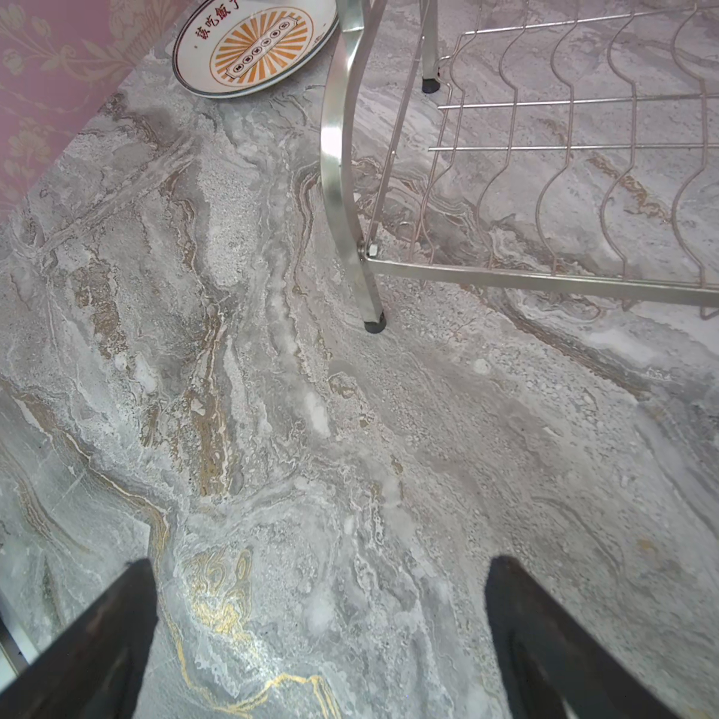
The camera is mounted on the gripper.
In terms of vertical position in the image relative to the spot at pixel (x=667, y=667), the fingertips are further up.
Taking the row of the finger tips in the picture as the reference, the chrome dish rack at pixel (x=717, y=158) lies above it.
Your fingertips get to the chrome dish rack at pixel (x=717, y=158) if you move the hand 273 mm right, 76 mm up and 242 mm forward.
